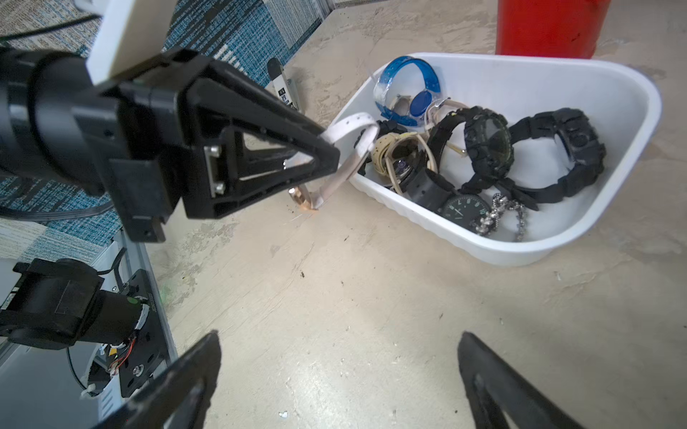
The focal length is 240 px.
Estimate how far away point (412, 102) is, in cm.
31.2
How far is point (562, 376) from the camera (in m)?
0.16
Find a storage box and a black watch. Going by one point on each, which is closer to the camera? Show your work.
Storage box: pixel (521, 87), depth ≈ 22.7 cm
Black watch: pixel (433, 192), depth ≈ 19.2 cm
Compare the depths: 19.2 < 22.7
Closer to the camera: black watch
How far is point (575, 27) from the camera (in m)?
0.23
